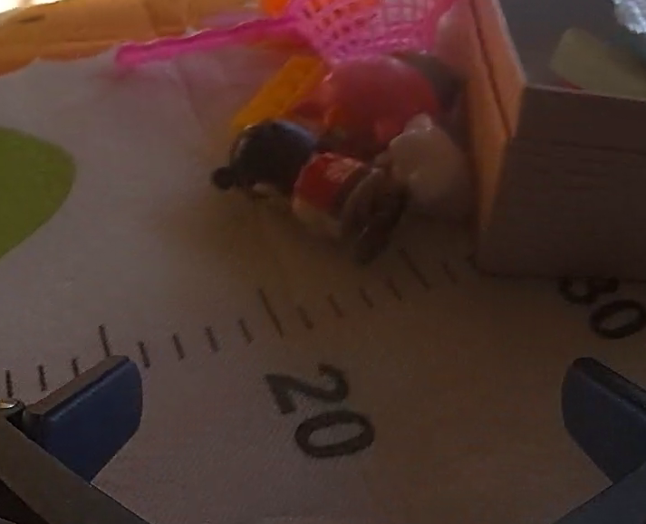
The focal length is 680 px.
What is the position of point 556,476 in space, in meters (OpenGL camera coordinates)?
(0.059, -0.056, -0.162)

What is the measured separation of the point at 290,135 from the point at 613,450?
15.1 cm

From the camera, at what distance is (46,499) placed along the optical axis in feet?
0.240

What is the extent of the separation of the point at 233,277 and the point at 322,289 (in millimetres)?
28

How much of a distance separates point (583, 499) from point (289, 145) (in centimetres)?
14.2

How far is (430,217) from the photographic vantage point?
0.758ft

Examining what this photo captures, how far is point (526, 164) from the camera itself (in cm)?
18.1

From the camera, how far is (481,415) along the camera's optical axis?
177 mm

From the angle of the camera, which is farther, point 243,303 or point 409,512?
point 243,303

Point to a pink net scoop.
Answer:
(348,14)

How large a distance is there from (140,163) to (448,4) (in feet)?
0.496

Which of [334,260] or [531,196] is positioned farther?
[334,260]

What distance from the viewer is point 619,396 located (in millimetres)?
106

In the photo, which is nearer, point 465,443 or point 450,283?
point 465,443

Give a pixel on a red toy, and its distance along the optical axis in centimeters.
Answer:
[375,90], 24.3 centimeters

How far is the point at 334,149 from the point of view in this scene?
227 millimetres

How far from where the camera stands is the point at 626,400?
103mm

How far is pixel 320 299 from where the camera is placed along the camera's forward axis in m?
0.208

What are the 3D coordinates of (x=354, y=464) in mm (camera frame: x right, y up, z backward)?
(8, -51, -166)
